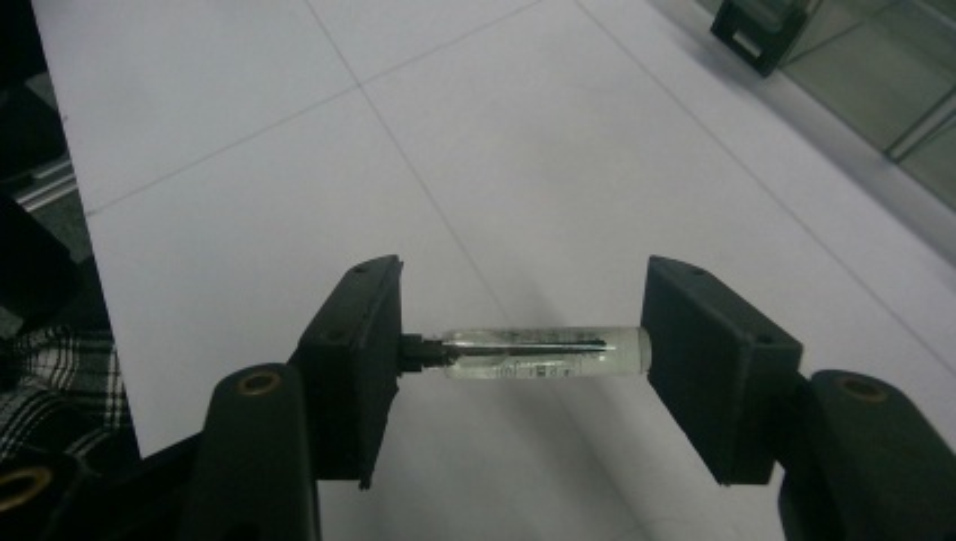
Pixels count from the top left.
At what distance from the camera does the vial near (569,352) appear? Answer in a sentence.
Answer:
Relative to the camera, the vial near (569,352) sits at a depth of 0.08 m.
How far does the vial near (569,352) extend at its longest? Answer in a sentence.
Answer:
Taking its longest dimension, the vial near (569,352) measures about 0.04 m.
